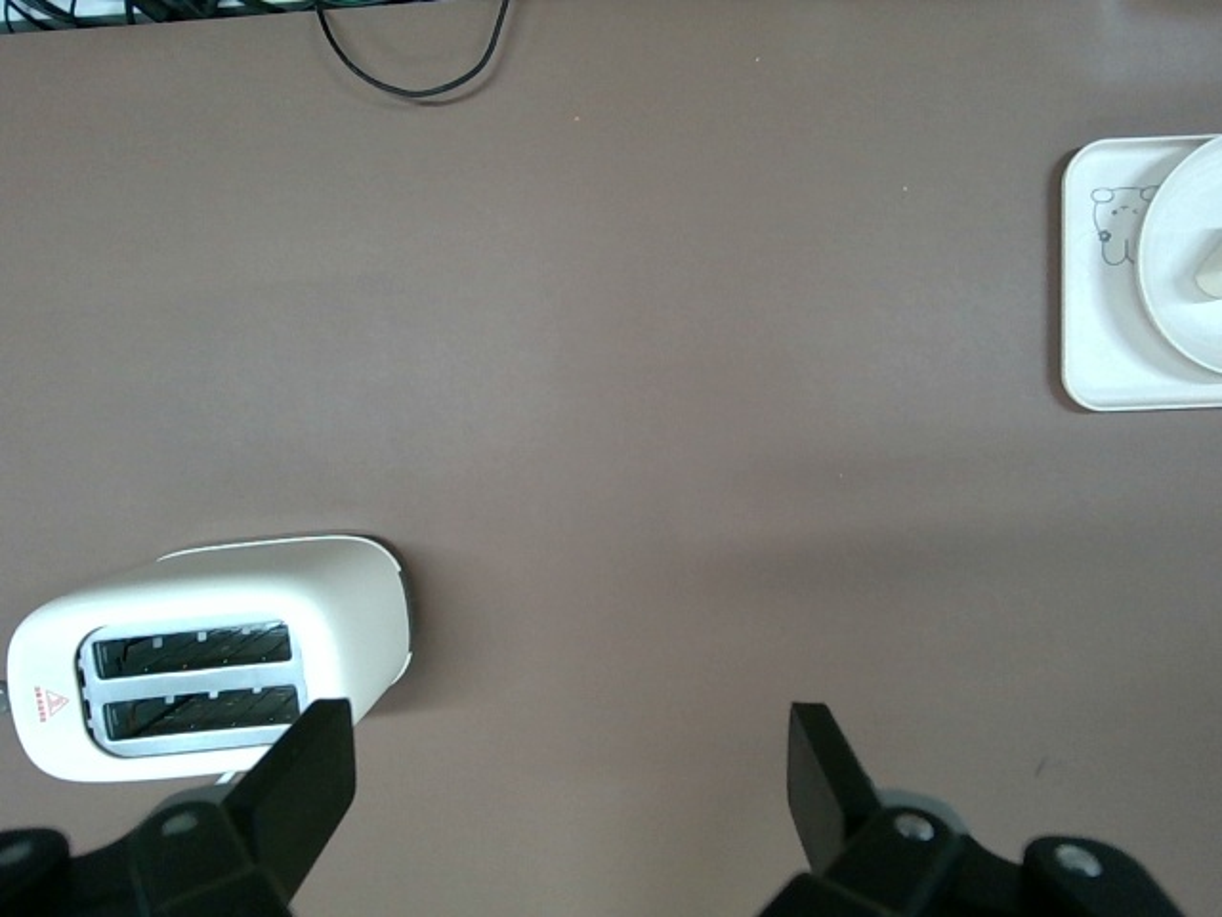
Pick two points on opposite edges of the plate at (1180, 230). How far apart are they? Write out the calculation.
Actual size ≈ 14.7 cm
Opposite edges: (1179, 165), (1179, 350)
Size in pixels = 350 − 165 = 185 px
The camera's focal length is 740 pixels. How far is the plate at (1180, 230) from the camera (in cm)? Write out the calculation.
Depth = focal length × actual size ÷ size in pixels = 740 × 14.7 ÷ 185 = 58.8 cm
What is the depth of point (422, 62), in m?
0.602
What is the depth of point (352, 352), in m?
0.619
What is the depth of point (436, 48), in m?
0.602
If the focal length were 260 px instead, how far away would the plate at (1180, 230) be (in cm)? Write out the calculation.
Depth = focal length × actual size ÷ size in pixels = 260 × 14.7 ÷ 185 = 20.7 cm
